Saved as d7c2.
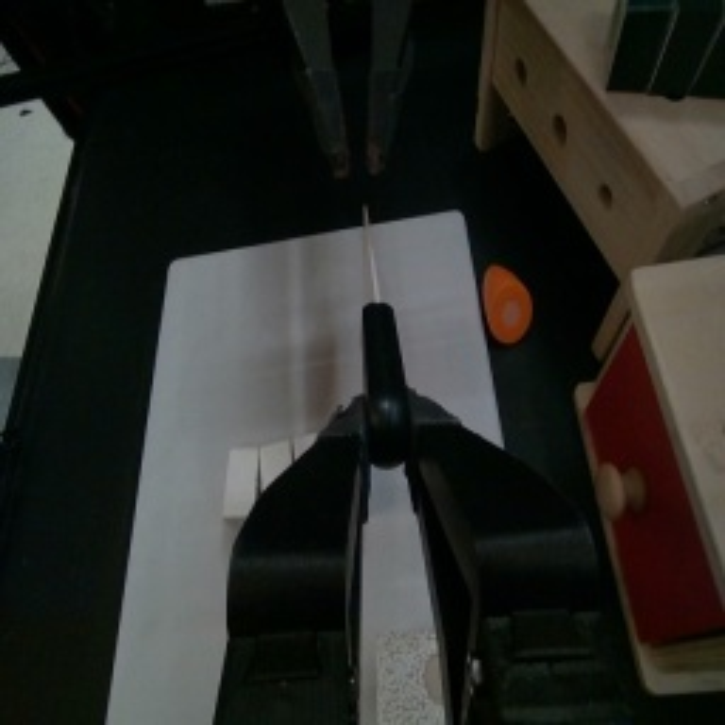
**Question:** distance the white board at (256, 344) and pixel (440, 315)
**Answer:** 15.2 cm

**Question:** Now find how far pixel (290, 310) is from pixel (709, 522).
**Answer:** 29.6 cm

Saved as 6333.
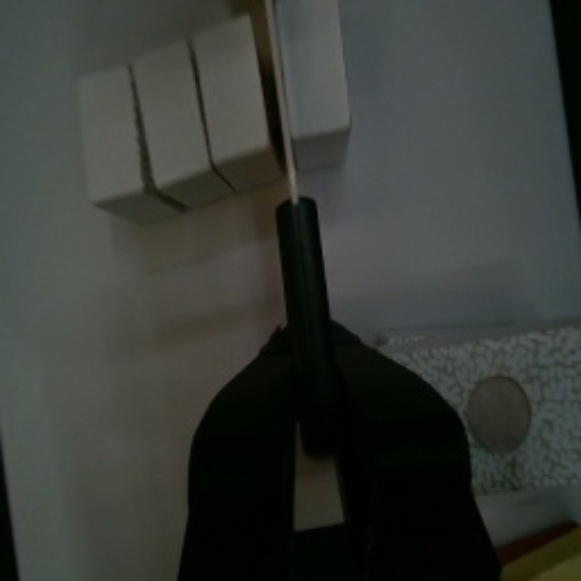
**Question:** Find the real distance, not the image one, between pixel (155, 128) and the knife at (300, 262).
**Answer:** 6.4 cm

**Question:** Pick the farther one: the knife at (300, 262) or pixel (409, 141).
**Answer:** pixel (409, 141)

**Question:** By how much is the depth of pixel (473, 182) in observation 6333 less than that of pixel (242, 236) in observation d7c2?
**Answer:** 27.5 cm

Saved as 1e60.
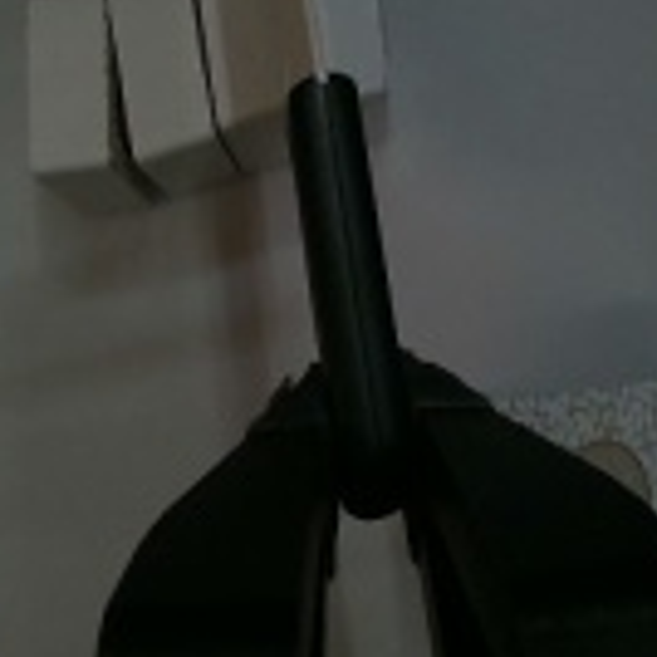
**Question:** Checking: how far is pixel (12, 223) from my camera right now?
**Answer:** 22.4 cm

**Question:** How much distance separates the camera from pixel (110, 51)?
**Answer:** 18.6 cm

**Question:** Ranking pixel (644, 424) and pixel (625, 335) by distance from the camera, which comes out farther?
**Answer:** pixel (625, 335)

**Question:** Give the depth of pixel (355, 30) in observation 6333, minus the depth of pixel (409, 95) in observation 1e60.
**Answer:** -6.2 cm

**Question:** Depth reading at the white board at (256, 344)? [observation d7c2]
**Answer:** 37.1 cm

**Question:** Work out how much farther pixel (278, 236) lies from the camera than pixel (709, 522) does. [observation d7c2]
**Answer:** 23.6 cm

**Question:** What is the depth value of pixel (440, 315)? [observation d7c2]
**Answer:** 35.7 cm

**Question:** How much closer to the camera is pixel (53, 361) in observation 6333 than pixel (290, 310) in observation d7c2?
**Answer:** 21.6 cm

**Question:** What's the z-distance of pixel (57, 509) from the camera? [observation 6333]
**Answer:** 15.9 cm

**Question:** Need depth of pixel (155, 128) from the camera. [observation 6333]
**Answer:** 12.0 cm

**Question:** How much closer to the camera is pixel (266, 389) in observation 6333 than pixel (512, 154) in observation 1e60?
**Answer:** 12.0 cm

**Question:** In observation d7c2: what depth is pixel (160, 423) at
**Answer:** 35.4 cm

